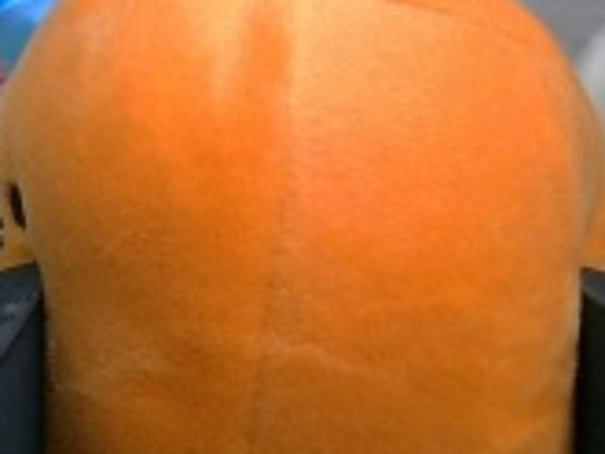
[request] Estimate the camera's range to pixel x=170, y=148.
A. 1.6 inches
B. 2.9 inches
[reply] B. 2.9 inches
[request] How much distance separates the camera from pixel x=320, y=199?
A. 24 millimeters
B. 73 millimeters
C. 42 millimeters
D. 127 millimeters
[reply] B. 73 millimeters
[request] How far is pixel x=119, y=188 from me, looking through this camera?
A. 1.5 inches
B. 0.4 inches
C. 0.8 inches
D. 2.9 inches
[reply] D. 2.9 inches
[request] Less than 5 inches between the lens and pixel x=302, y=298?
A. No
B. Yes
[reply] B. Yes
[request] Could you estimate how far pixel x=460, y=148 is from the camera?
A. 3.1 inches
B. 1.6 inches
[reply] A. 3.1 inches
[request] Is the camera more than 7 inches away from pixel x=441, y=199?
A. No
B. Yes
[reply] A. No
